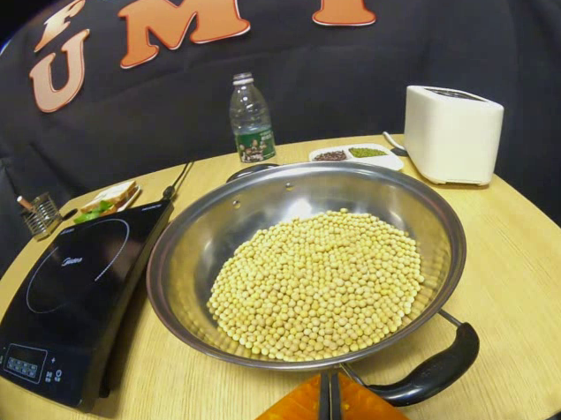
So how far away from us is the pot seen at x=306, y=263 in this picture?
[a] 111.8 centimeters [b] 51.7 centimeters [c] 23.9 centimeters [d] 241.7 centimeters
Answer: [c]
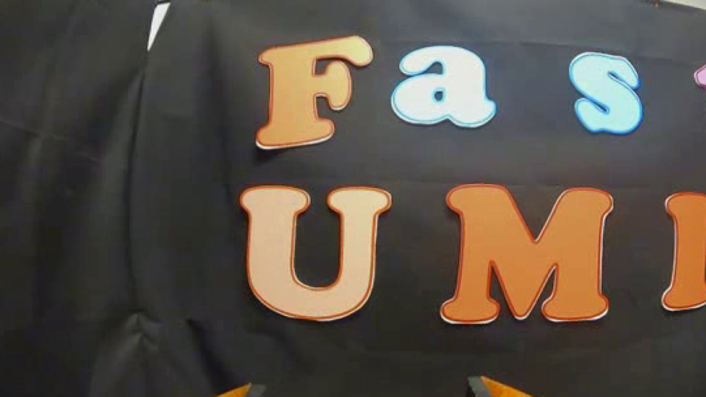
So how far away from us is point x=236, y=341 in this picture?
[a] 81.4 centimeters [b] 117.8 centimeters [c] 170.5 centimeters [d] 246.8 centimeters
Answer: [a]
